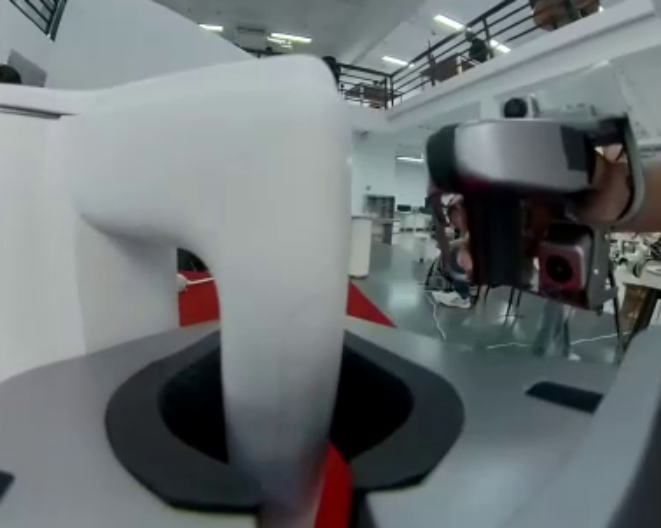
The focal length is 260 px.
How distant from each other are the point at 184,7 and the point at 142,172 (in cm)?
672.1

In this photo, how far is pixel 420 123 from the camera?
12.776 ft

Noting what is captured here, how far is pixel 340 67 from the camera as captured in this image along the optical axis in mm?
4136

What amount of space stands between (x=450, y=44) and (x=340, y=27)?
2657 millimetres

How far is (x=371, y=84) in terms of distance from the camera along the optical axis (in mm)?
4422

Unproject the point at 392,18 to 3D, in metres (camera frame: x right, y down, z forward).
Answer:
(1.411, -4.432, 3.603)

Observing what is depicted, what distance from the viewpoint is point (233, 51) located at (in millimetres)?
2183

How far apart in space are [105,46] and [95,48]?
126mm

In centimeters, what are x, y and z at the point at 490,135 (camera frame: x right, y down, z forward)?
(6.9, -4.9, 9.6)

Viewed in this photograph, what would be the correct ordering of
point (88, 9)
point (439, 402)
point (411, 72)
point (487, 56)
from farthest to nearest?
point (411, 72) > point (487, 56) > point (88, 9) > point (439, 402)

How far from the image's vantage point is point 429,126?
4.232 m

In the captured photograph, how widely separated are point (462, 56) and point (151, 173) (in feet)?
15.442

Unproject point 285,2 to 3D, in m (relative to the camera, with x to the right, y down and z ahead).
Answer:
(-0.671, -5.131, 3.552)

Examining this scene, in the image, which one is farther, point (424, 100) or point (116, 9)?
point (424, 100)

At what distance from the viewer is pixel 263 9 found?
12.045ft

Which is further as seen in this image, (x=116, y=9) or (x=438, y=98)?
(x=438, y=98)

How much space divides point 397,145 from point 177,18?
4.815m

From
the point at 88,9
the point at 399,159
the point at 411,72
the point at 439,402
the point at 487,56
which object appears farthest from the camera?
the point at 399,159

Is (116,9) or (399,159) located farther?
(399,159)

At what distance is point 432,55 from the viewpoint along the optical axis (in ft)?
11.727

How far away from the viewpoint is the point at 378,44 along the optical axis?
13.984 feet

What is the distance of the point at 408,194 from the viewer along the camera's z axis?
573.3 cm

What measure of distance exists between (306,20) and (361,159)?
3.350 metres
